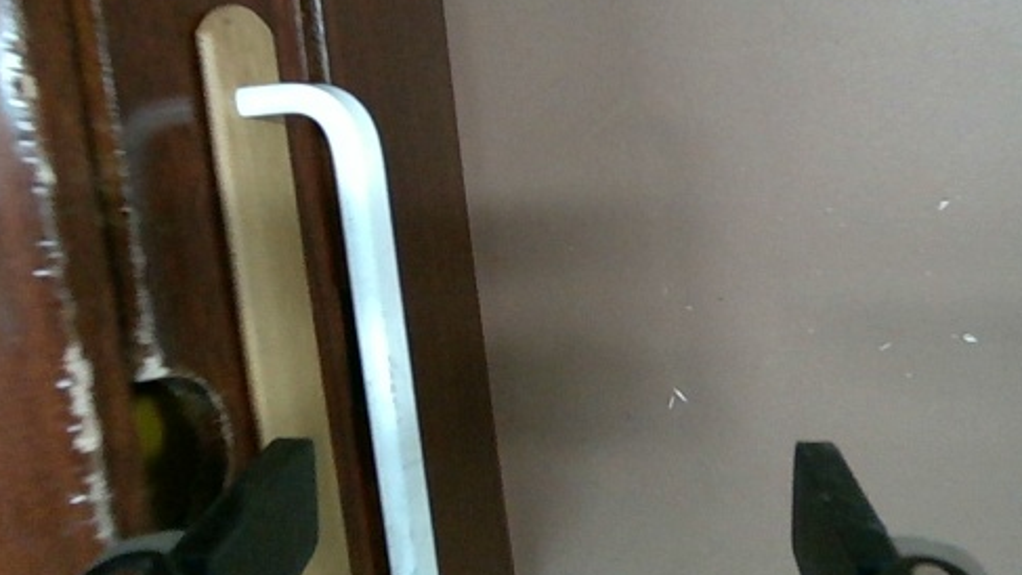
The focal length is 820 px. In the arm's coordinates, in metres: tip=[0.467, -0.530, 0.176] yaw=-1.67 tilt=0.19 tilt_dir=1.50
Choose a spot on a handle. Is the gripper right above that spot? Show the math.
Handle: at (380, 338)
Spot straight below the gripper: (665, 281)
Gap right in the image ≈ -0.050 m
Gap up in the image ≈ 0.020 m (measured in the arm's xy plane; from this camera angle, the point appears below the landing spot)
Image right, in the arm's axes = (cos(yaw), sin(yaw)) = (cos(-1.67), sin(-1.67)) = (-0.099, -0.995)
Image up, in the arm's axes = (-sin(yaw), cos(yaw)) = (0.995, -0.099)
Move = gap right · image right + gap up · image up = -0.050 · (-0.099, -0.995) + 0.020 · (0.995, -0.099) = (0.025, 0.048) m
Goal = tip + move = (0.467, -0.530) + (0.025, 0.048) = (0.492, -0.482) m
Length of the move = √(0.025² + 0.048²) = 0.054 m
Lined up (within 0.02 m)? 0.054 ≥ 0.02, so no
